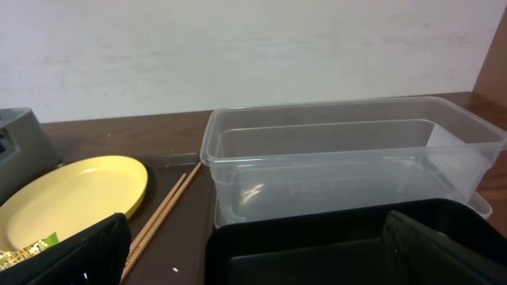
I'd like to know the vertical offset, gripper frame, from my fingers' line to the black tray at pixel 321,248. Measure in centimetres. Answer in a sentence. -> Moving 14.1 centimeters down aligns it.
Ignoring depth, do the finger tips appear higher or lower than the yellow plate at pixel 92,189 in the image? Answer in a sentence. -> In the image, the finger tips appear lower than the yellow plate at pixel 92,189.
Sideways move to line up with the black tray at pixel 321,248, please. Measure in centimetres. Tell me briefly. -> Should be 7.2 centimeters right.
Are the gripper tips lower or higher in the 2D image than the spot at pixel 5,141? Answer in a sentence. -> The gripper tips are lower in the 2D image.
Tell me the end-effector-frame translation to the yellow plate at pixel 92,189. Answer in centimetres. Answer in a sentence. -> It's 24.1 centimeters left, 15.5 centimeters down and 24.6 centimeters forward in the gripper's frame.
